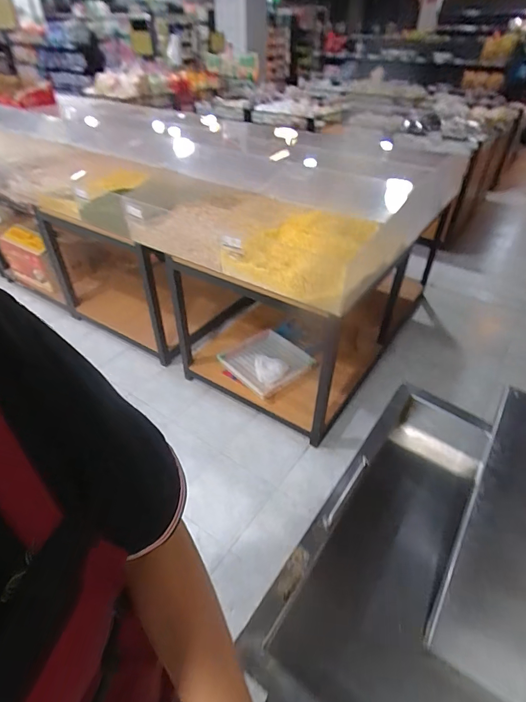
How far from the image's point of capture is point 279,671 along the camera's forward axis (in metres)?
0.342

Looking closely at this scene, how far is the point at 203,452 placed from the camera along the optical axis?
172.0 centimetres

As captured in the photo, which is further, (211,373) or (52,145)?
(52,145)

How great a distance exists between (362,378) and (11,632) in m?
1.879

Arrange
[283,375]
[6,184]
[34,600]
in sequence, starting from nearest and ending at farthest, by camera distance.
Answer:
1. [34,600]
2. [283,375]
3. [6,184]

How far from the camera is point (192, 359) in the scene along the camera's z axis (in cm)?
199.4

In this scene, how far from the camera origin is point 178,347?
81.05 inches

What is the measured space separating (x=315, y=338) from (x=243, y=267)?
0.798 metres

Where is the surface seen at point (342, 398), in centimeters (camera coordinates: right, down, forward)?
(38.8, 23.1, 181.8)

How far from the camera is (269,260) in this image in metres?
1.462

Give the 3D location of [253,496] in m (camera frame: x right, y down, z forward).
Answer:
(-0.036, 0.588, 1.511)

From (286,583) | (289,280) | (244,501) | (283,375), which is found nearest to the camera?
(286,583)

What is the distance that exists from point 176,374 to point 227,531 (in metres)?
0.873

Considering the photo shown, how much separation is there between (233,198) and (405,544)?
6.235 feet

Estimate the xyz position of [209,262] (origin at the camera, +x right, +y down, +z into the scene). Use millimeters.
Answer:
(-200, -334, 1438)

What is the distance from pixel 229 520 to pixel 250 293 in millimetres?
878

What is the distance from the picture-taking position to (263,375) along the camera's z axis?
1.850 metres

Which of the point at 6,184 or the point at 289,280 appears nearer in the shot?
the point at 289,280

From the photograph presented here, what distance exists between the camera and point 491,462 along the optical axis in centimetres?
51.8

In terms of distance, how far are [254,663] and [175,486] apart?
19.0 centimetres

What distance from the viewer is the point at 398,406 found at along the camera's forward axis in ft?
1.982

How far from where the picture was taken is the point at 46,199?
1.939 m

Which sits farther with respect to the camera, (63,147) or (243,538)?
(63,147)
